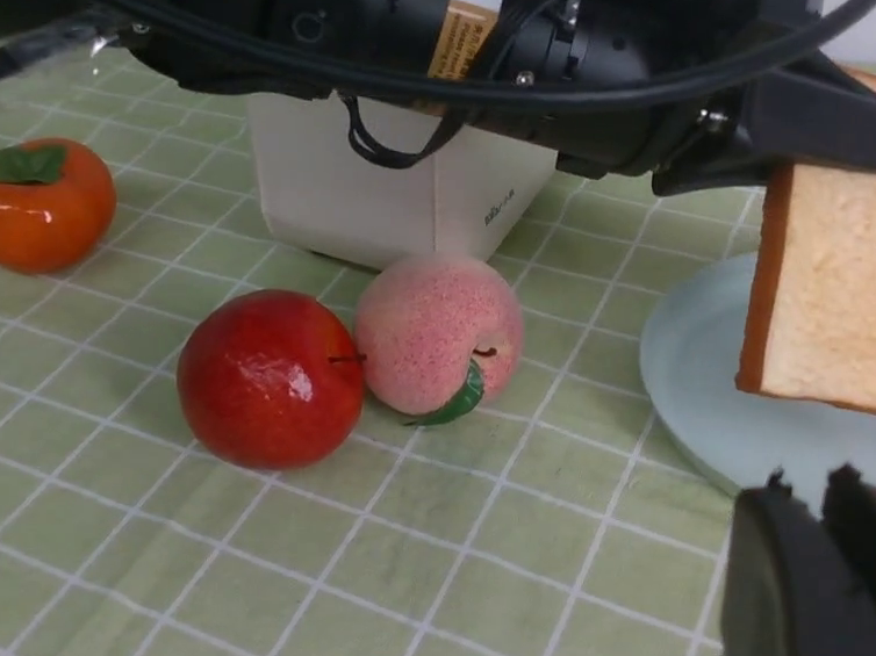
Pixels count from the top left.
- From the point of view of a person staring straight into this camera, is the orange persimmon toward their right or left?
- Right.
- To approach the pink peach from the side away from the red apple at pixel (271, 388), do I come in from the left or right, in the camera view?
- Right.
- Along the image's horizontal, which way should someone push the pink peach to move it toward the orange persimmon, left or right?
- Left.
